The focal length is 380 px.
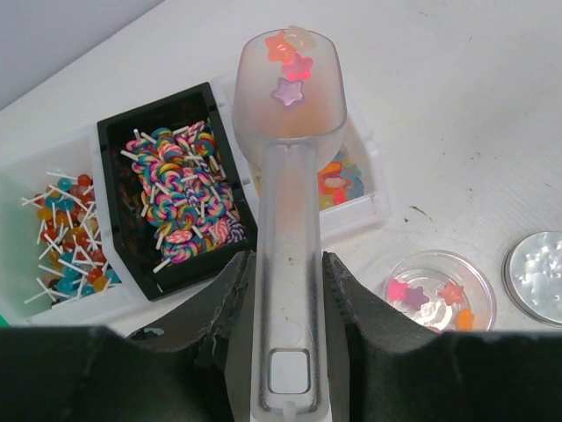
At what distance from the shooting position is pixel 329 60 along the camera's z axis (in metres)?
0.20

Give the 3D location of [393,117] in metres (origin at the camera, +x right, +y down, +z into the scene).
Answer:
(0.126, -0.104, 0.422)

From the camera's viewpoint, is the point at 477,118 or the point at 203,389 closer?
the point at 203,389

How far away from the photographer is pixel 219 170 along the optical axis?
406 mm

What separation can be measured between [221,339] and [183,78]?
1.559 ft

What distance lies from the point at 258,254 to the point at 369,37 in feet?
1.38

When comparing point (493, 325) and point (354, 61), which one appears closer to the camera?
point (493, 325)

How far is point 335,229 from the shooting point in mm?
353

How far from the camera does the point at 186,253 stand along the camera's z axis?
366 mm

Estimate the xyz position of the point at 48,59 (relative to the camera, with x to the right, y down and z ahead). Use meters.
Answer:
(-0.308, -0.201, 0.514)

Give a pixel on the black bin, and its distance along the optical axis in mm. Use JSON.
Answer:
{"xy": [114, 202], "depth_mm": 348}

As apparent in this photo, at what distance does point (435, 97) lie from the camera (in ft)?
1.38

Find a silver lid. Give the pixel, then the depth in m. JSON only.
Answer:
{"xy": [558, 278], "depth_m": 0.320}

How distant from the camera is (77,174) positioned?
16.86 inches

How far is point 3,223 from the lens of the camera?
37.3cm

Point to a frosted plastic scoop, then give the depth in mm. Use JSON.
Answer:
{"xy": [291, 115], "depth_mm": 182}

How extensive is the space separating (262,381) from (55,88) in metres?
0.55

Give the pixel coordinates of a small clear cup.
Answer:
(432, 268)

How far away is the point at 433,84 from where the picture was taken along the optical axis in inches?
16.87

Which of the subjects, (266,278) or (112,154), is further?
(112,154)

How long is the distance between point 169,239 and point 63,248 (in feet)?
0.39
